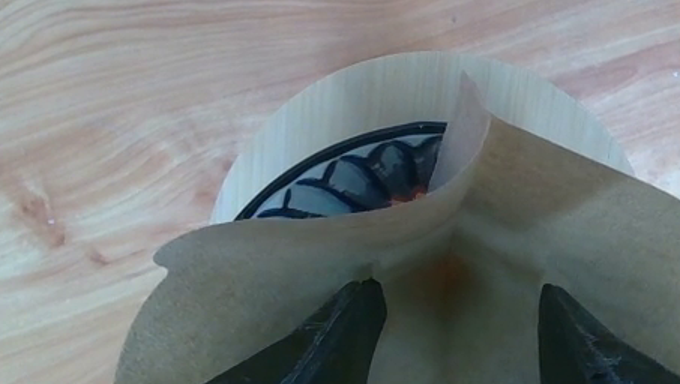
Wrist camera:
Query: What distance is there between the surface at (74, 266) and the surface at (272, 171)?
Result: roughly 0.20 m
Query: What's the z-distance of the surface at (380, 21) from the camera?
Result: roughly 0.29 m
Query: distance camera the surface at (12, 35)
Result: roughly 0.31 m
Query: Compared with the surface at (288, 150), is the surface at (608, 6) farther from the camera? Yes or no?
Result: yes
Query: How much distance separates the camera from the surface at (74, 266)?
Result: roughly 0.33 m
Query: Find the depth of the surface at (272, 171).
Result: roughly 0.17 m
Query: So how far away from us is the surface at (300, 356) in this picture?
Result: roughly 0.10 m
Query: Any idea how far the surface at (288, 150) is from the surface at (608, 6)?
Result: roughly 0.19 m
